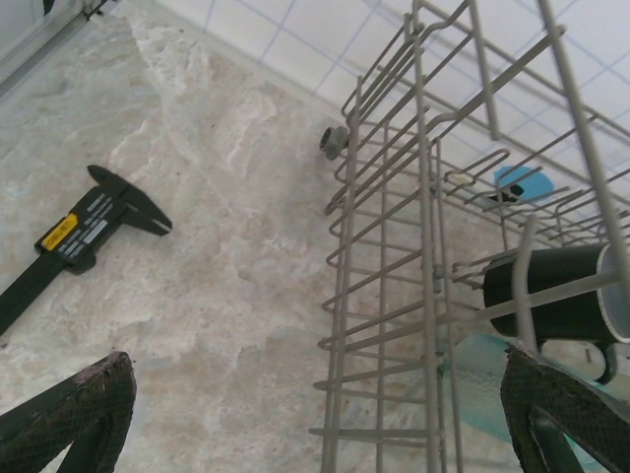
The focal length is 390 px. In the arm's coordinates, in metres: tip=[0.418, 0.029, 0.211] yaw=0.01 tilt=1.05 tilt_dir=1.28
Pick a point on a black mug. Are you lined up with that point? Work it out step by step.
Black mug: pixel (596, 315)
Spot straight below the gripper: (179, 419)
Gap right in the image ≈ 0.262 m
Gap up in the image ≈ 0.067 m
Image right, in the arm's axes = (cos(yaw), sin(yaw)) = (cos(0.01), sin(0.01)) = (1.000, 0.010)
Image up, in the arm's axes = (-sin(yaw), cos(yaw)) = (-0.010, 1.000)
Move = gap right · image right + gap up · image up = 0.262 · (1.000, 0.010) + 0.067 · (-0.010, 1.000) = (0.261, 0.070) m
New position = tip + move = (0.418, 0.029) + (0.261, 0.070) = (0.679, 0.099) m
Length of the move = √(0.261² + 0.070²) = 0.270 m
Lined up (within 0.02 m)? 0.270 ≥ 0.02, so no
